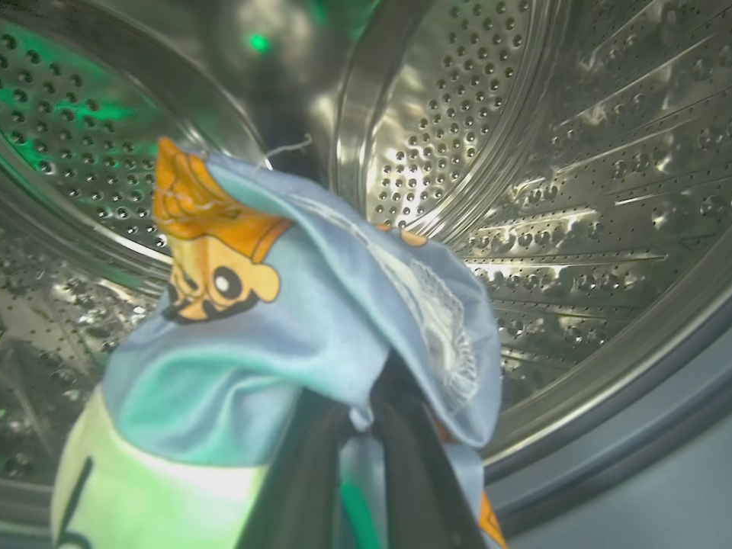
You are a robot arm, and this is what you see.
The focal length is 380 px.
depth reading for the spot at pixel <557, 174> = 12.9 inches
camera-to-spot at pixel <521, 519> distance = 5.8 inches
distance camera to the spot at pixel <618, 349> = 6.2 inches
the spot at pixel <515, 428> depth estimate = 6.8 inches
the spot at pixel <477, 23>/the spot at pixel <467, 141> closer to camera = The spot at pixel <477, 23>
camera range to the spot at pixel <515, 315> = 11.6 inches
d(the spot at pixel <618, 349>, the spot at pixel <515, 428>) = 2.3 inches
